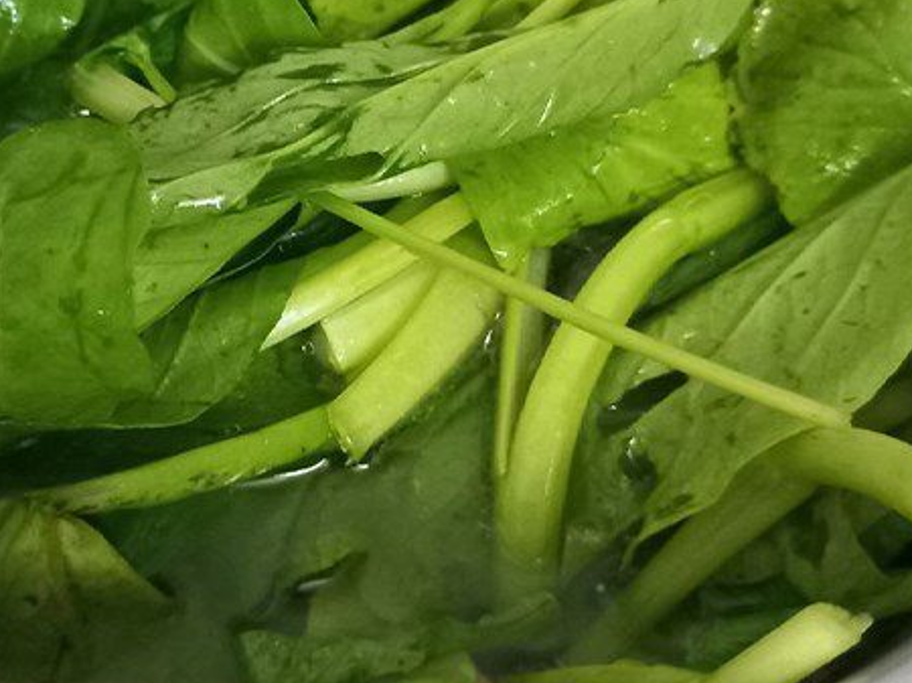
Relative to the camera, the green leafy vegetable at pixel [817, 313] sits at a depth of 29.9 cm.
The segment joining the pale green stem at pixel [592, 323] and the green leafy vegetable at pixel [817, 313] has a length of 3.0 cm.
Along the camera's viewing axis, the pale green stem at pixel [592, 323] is 29.6 cm out.
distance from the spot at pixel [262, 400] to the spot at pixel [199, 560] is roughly 2.3 cm
